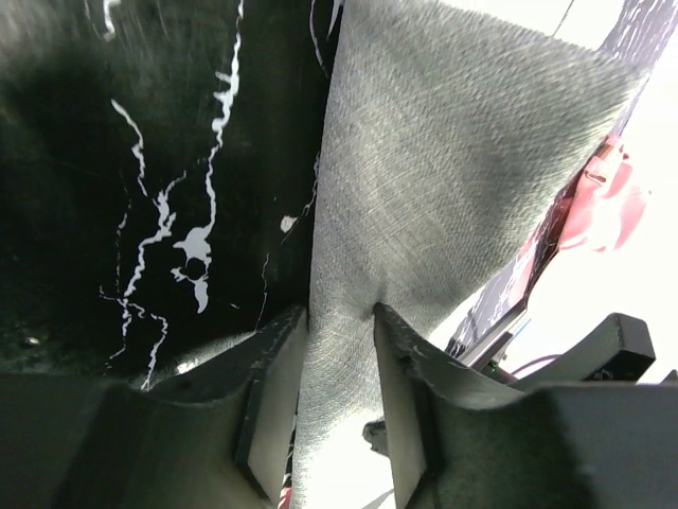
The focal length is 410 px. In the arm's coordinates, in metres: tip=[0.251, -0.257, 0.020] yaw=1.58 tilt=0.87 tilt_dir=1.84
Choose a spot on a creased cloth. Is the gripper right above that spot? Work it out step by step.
Creased cloth: pixel (464, 116)
Spot straight below the gripper: (335, 312)
Error right in the image ≈ 0.016 m
Error up in the image ≈ 0.074 m
Image right, in the arm's axes = (cos(yaw), sin(yaw)) = (cos(1.58), sin(1.58)) = (-0.009, 1.000)
Image up, in the arm's axes = (-sin(yaw), cos(yaw)) = (-1.000, -0.009)
Move = error right * image right + error up * image up = 0.016 * (-0.009, 1.000) + 0.074 * (-1.000, -0.009) = (-0.074, 0.015) m
Target = tip + move = (0.251, -0.257) + (-0.074, 0.015) = (0.177, -0.242) m
Distance to move = sqrt((-0.074)^2 + 0.015^2) = 0.076 m
Lined up (within 0.02 m)? 0.076 >= 0.02, so no
